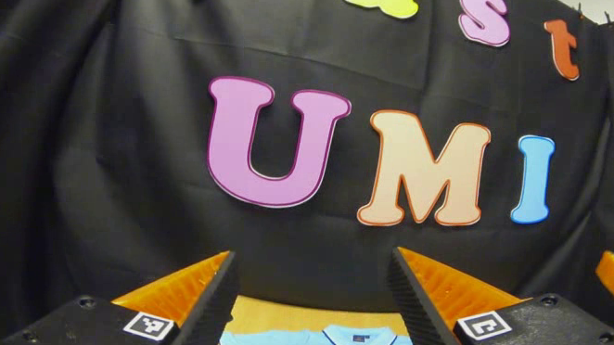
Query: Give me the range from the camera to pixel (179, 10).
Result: 61.1 cm
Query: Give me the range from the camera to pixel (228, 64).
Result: 63.2 cm
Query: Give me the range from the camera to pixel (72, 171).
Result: 60.1 cm
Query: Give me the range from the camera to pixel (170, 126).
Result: 63.9 cm
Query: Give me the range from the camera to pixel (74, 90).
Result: 57.0 cm
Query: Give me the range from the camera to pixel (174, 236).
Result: 67.8 cm
